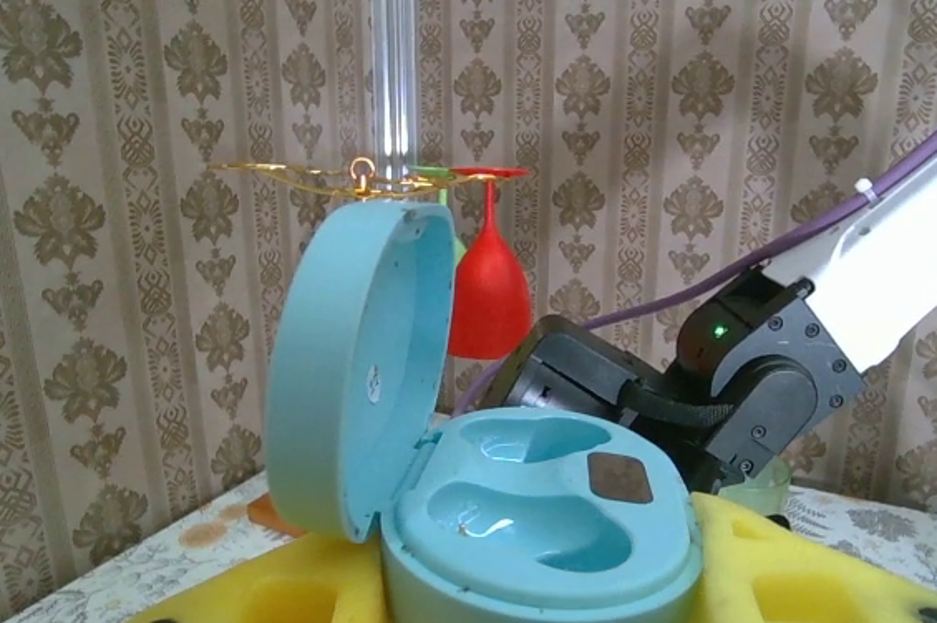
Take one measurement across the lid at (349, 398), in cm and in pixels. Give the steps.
Actual span ≈ 3.6 cm
Edge pixels: (323, 532), (389, 201)
Apparent span = √((389 - 323)² + (532 - 201)²) = 338 px
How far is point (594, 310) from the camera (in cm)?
82.3
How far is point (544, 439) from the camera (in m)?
0.106
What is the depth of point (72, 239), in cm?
52.3
